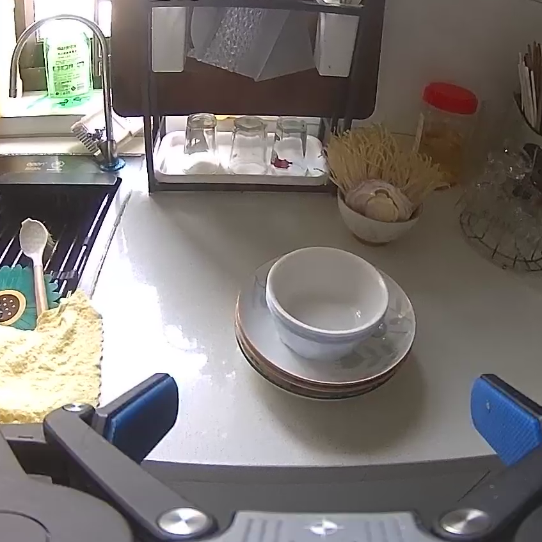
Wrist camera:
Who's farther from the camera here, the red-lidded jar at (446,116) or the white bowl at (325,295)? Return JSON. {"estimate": "red-lidded jar"}
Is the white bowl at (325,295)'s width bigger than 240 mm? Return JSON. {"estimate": false}
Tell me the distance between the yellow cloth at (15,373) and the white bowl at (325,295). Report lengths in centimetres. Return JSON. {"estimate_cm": 35.1}
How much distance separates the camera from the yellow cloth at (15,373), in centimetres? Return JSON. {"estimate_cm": 41.9}
